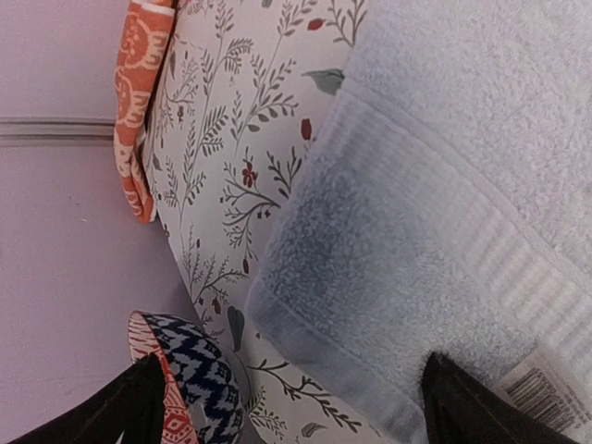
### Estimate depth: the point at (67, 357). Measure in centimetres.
21.0 centimetres

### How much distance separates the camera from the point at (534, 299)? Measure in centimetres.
7.1 centimetres

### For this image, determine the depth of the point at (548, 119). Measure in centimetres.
6.5 centimetres

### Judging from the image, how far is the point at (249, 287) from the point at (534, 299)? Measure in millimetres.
142 millimetres

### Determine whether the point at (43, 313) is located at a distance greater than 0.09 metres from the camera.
Yes

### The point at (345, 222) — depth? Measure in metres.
0.116 metres

